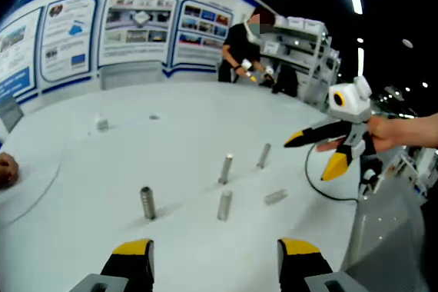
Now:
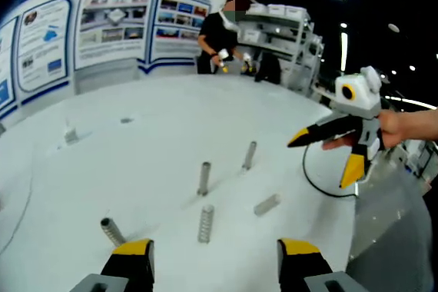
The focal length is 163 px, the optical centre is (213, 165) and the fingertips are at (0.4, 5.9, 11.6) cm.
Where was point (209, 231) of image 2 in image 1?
[227, 212]
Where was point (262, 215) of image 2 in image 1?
[271, 205]
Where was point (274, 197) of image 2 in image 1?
[282, 192]
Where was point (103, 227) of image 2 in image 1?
[142, 193]
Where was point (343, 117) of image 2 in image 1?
[335, 122]
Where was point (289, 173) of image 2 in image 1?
[295, 174]
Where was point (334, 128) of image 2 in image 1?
[327, 132]
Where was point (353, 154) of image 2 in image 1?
[336, 153]
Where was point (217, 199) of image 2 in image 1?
[235, 188]
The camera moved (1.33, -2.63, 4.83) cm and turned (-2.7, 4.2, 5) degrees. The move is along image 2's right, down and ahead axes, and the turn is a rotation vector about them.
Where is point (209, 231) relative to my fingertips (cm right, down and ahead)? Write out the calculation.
Same point in image 1: (227, 212)
Lens distortion: too large to triangulate
Depth by eye ≈ 20.0 cm
Right of the camera ≈ -0.5 cm
Down from the camera ≈ 8.6 cm
From the fingertips = (right, down, depth) − fingertips = (-0.5, 8.6, 20.0) − (0.4, 5.9, 11.6) = (-0.9, 2.7, 8.4) cm
Between the fingers? no
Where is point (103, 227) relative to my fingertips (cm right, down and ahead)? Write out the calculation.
Same point in image 1: (142, 193)
Lens distortion: too large to triangulate
Depth by eye ≈ 12.4 cm
Right of the camera ≈ -10.7 cm
Down from the camera ≈ 6.1 cm
From the fingertips = (right, down, depth) − fingertips = (-10.7, 6.1, 12.4) − (0.4, 5.9, 11.6) = (-11.1, 0.2, 0.8) cm
Between the fingers? no
